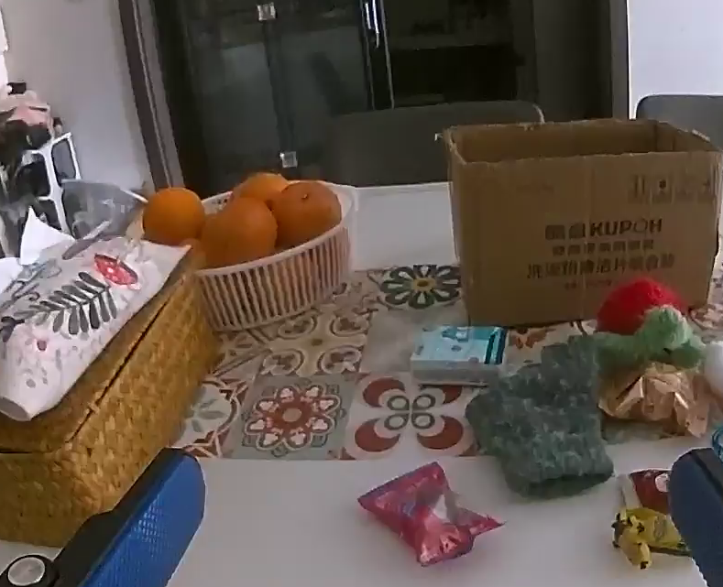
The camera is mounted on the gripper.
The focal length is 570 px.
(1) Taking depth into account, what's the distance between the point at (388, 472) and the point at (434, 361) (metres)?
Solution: They're about 0.098 metres apart.
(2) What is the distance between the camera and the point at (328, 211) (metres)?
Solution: 0.549 metres or so.
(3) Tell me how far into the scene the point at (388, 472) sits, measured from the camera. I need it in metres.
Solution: It's 0.363 metres away.
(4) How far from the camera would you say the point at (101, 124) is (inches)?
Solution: Its depth is about 69.7 inches.
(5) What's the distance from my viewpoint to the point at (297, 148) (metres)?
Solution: It's 1.847 metres away.
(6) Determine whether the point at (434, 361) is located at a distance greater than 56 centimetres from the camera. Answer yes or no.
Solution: no
